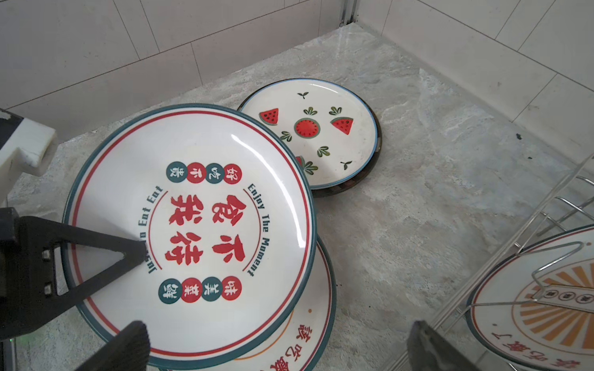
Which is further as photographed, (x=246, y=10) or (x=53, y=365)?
(x=246, y=10)

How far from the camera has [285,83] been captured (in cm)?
45.1

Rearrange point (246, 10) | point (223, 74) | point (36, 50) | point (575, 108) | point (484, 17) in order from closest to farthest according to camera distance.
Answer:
point (36, 50), point (575, 108), point (484, 17), point (246, 10), point (223, 74)

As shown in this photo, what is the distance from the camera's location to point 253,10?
520 mm

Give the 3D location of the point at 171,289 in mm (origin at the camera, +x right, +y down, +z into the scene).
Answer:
(-104, 81, 210)

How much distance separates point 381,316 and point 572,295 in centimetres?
15.5

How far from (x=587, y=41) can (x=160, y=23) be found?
616mm

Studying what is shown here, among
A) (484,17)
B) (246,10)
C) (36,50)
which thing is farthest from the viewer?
(246,10)

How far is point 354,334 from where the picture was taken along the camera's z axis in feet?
0.940

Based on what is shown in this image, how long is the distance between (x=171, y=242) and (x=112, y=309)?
0.060 m

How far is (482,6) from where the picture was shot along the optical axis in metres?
0.455

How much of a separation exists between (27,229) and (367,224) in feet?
1.081

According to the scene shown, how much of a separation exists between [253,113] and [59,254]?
0.301 metres

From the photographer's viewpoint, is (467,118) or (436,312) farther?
(467,118)

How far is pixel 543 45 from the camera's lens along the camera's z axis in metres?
0.421

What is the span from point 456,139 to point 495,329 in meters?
0.274

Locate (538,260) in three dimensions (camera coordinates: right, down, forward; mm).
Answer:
(245, 71, 298)

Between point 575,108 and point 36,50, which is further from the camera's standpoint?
point 575,108

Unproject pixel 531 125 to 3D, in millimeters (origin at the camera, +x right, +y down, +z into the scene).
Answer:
(377, -92, 473)

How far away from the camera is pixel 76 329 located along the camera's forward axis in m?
0.268

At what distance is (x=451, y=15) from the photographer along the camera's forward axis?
49.6 cm

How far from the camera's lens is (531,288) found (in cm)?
27.9

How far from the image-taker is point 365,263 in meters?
0.327
